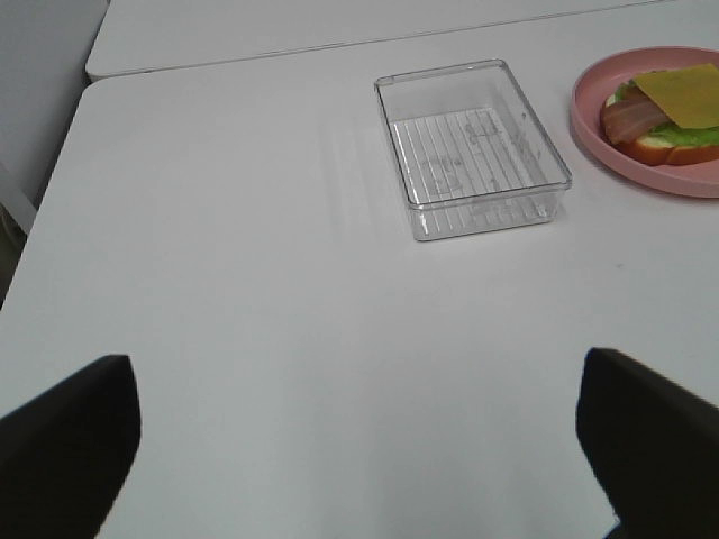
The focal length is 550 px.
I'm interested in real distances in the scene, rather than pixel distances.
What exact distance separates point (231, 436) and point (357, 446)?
0.278 ft

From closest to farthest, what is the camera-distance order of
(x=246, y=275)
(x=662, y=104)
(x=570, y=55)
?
1. (x=246, y=275)
2. (x=662, y=104)
3. (x=570, y=55)

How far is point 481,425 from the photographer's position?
364mm

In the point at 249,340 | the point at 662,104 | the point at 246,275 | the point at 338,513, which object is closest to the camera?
the point at 338,513

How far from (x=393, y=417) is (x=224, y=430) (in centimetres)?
11.5

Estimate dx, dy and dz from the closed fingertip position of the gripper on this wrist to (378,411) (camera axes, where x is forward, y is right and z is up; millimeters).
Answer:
(254, 14, -81)

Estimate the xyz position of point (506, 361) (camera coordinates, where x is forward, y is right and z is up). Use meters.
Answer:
(0.394, 0.105, -0.082)

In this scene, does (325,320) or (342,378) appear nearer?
(342,378)

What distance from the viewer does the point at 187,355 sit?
1.367 feet

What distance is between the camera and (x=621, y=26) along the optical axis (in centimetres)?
67.4

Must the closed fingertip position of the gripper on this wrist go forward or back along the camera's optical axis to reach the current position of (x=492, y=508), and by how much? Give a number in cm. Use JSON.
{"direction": "forward", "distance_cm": 20.9}

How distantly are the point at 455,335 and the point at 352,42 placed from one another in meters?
0.441

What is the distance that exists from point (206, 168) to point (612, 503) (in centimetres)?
51.0

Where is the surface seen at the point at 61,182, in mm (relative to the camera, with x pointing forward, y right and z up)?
(562, -298, 63)

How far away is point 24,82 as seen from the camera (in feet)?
1.950

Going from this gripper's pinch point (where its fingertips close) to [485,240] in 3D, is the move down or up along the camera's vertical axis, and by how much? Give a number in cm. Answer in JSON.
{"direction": "up", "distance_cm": 3.5}

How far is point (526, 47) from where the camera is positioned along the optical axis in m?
0.661

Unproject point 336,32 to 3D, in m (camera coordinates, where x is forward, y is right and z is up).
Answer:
(0.721, -0.027, 0.276)

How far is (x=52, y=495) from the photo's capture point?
0.089 meters

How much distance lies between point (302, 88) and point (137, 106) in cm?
19.1

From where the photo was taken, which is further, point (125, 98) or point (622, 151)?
point (125, 98)

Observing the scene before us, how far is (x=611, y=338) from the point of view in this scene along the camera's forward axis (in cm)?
40.0

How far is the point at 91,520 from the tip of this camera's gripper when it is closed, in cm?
5.5

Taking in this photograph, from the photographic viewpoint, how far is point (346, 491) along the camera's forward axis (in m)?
0.343

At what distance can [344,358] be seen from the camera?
1.326 ft

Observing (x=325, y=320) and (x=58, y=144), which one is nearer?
(x=325, y=320)

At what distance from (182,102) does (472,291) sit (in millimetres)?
408
